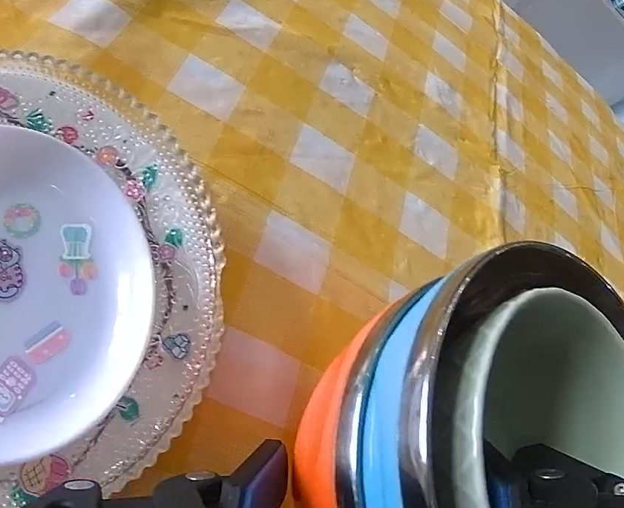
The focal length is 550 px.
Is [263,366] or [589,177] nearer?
[263,366]

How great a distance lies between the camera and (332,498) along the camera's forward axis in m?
0.108

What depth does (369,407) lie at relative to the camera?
0.364ft

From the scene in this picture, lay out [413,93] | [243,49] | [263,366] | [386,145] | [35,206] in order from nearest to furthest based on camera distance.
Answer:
[35,206]
[263,366]
[243,49]
[386,145]
[413,93]

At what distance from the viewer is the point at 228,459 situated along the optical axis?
166 millimetres

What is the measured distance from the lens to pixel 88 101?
173 mm

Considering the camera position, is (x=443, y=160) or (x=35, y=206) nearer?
(x=35, y=206)

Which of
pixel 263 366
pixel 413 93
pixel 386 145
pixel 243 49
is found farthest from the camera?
pixel 413 93

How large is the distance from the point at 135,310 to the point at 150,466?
4.8cm

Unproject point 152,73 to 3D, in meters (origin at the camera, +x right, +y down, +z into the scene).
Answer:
(-0.066, -0.074, 0.213)

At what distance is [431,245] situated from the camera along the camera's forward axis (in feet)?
0.857

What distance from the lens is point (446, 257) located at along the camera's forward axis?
0.264 meters

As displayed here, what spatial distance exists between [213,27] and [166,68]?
0.040 m

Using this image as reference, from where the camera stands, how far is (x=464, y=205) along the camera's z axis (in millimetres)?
290

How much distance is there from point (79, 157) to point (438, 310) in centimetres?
11.0

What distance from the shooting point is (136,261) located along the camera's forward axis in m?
0.150

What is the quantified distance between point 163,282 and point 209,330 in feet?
0.066

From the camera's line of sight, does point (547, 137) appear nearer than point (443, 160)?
No

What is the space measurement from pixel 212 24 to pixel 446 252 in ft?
0.516

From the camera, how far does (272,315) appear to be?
0.649 feet

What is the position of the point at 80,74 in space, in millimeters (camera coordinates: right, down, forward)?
(-84, -65, 180)

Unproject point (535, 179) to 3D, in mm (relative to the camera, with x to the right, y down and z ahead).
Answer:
(148, -53, 349)

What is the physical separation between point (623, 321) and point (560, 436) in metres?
0.042
